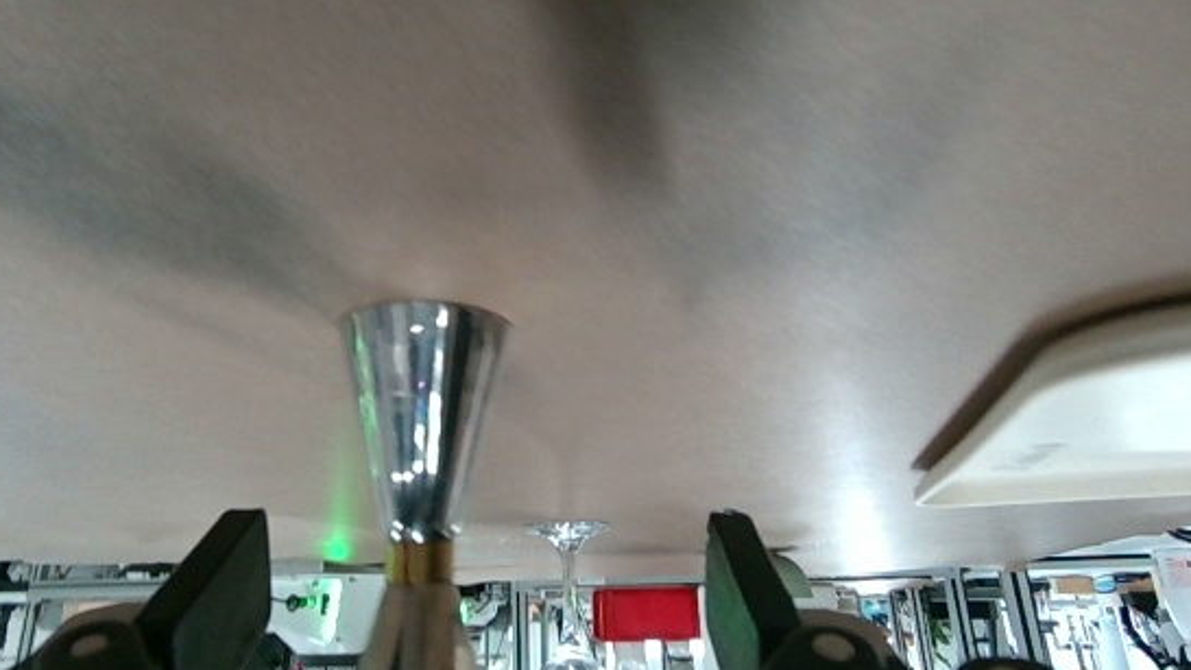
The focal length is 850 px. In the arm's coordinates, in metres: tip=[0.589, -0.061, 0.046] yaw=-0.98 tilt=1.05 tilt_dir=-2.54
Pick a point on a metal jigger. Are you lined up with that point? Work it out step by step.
Metal jigger: at (424, 352)
Spot straight below the gripper: (483, 339)
Error right in the picture ≈ -0.012 m
Error up in the picture ≈ 0.002 m
Picture right, in the arm's axes = (cos(yaw), sin(yaw)) = (cos(-0.98), sin(-0.98)) = (0.557, -0.830)
Picture up, in the arm's axes = (-sin(yaw), cos(yaw)) = (0.830, 0.557)
Move = error right × picture right + error up × picture up = -0.012 × (0.557, -0.830) + 0.002 × (0.830, 0.557) = (-0.005, 0.011) m
Goal = tip + move = (0.589, -0.061) + (-0.005, 0.011) = (0.584, -0.050) m
Length of the move = √((-0.005)² + 0.011²) = 0.012 m
Lined up (within 0.02 m)? 0.012 < 0.02, so yes
